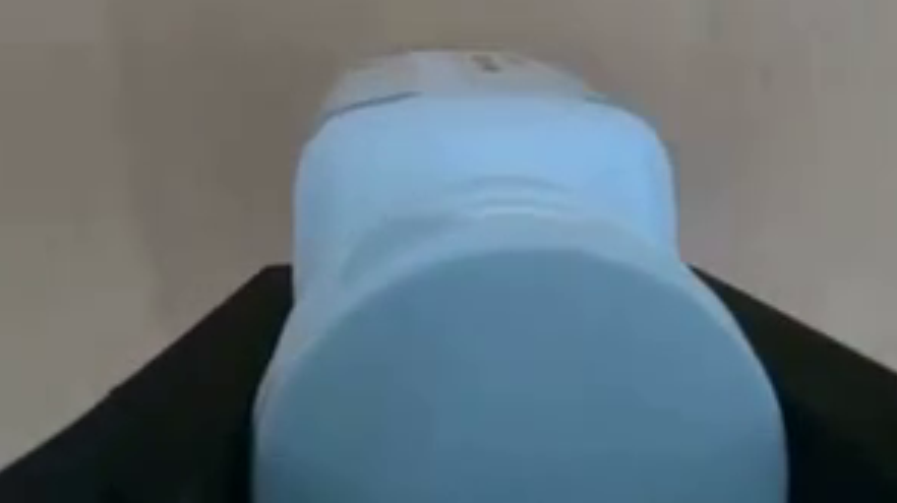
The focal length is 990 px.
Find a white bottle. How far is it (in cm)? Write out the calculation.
Location: (520, 452)
Edges: (266, 376), (764, 376)
Size in the image = 764 − 266 = 498 px
Real size ≈ 3.5 cm
Depth = focal length × real size ÷ size in the image = 990 × 3.5 ÷ 498 = 7.0 cm
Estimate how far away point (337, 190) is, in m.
0.084
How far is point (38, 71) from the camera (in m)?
0.156
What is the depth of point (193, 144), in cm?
15.9
